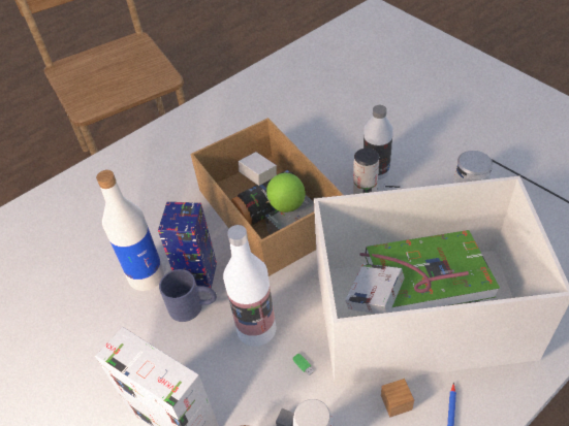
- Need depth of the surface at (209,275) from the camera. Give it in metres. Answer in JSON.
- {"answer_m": 1.27}
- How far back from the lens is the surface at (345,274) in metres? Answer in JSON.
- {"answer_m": 1.29}
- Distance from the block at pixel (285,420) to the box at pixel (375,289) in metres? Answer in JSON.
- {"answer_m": 0.27}
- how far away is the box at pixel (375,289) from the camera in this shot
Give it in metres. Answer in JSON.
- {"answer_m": 1.07}
